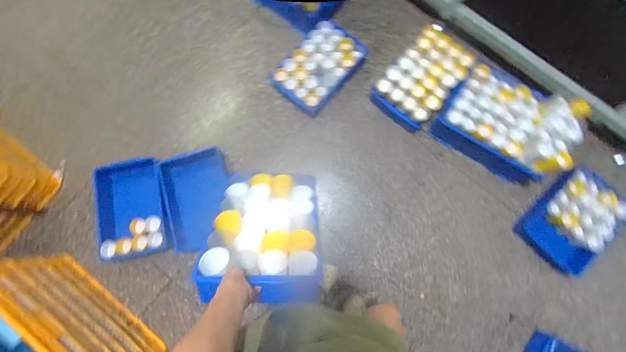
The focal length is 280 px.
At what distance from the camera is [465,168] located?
1264mm

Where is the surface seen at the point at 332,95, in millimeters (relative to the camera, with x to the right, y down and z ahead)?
(89, -362, 1257)

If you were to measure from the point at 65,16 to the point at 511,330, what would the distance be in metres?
2.50

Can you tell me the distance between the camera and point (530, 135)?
108.4 cm

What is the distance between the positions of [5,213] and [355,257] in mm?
1441

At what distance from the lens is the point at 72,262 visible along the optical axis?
3.938 ft

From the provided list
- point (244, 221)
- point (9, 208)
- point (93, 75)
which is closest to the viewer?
point (244, 221)

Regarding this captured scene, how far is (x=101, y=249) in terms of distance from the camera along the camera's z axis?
1.15 m

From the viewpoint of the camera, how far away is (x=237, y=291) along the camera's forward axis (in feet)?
1.56

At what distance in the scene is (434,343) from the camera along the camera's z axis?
115.2 cm

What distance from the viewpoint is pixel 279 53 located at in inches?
51.69

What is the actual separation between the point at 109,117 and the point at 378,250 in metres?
1.37

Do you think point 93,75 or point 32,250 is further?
point 93,75

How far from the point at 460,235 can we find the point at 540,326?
1.541 feet

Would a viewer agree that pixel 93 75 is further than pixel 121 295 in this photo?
Yes

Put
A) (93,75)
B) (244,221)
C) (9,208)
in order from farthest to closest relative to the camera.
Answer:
(93,75), (9,208), (244,221)

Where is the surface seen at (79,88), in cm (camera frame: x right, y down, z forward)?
(-110.8, -41.4, 132.3)

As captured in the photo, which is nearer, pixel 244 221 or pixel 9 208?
pixel 244 221

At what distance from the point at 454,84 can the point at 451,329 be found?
1.01 meters

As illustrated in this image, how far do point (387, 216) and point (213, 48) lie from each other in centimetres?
113.9

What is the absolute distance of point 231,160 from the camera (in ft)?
4.21

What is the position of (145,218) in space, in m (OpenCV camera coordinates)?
(-0.703, 0.178, 1.169)

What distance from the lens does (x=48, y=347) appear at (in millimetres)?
838
